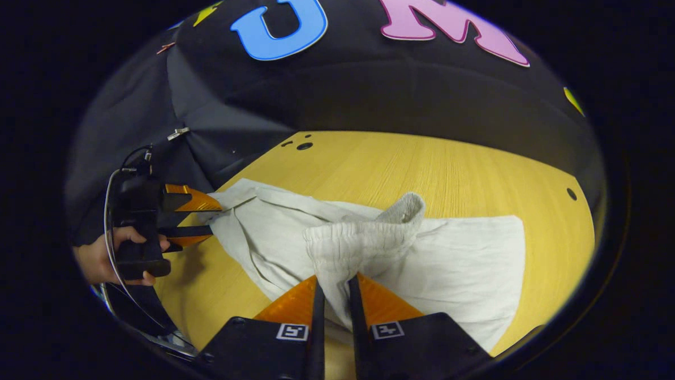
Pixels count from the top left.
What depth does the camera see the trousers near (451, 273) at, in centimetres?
15.7 cm

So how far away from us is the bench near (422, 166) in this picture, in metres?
0.369 m

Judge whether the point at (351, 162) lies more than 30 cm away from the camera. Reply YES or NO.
YES

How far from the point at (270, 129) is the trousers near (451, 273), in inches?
30.1 in

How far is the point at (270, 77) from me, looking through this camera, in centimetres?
48.0 cm

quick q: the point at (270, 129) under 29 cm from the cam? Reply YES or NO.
NO

